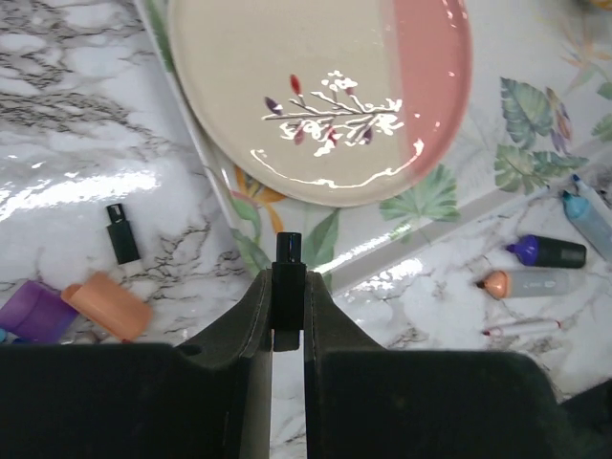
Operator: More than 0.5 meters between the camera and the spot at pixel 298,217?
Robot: No.
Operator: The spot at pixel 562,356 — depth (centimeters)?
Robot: Roughly 35.4 centimeters.
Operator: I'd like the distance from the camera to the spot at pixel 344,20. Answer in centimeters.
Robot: Roughly 24.4 centimeters.
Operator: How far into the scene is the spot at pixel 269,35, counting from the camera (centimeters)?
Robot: Roughly 22.8 centimeters.
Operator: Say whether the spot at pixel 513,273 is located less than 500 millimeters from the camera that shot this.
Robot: Yes.
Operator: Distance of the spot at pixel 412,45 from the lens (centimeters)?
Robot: Roughly 26.2 centimeters.
